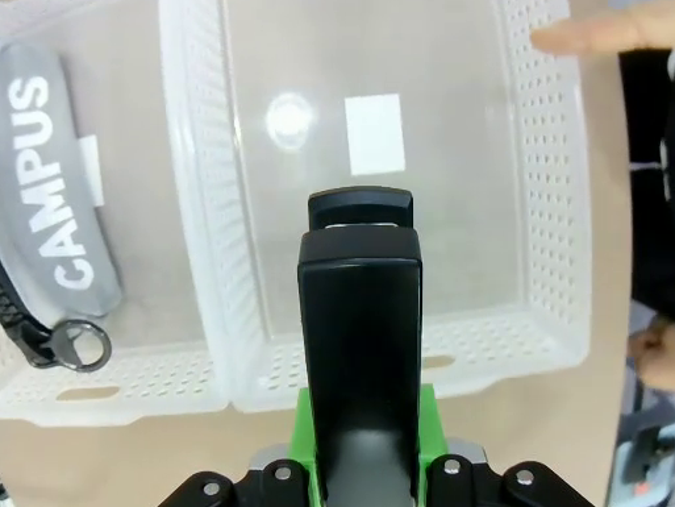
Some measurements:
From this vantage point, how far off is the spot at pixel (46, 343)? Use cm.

Around 24.8 centimetres.

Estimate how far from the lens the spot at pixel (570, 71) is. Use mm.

Estimated at 228 millimetres.

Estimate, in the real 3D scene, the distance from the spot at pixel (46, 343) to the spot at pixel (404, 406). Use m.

Approximately 0.238 metres.

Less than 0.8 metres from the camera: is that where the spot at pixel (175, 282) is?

Yes

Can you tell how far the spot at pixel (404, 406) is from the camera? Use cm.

About 10.8 centimetres.

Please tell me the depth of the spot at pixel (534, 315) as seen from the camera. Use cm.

The spot at pixel (534, 315) sits about 31.0 centimetres away.

